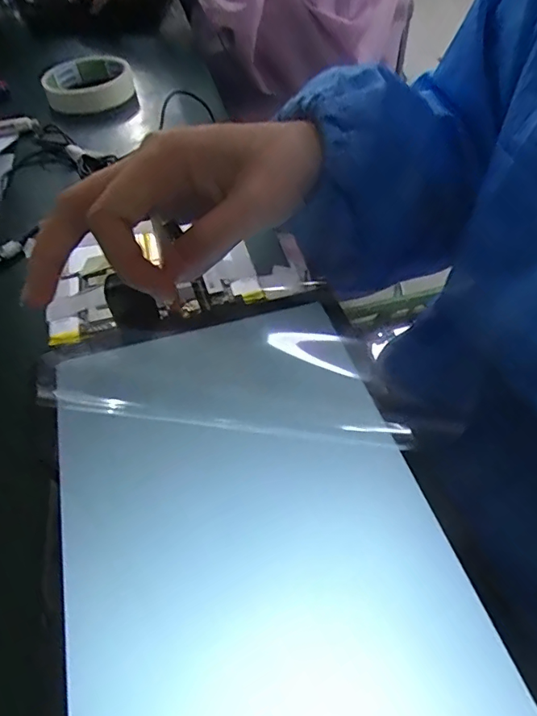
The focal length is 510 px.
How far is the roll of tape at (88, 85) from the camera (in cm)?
53.0
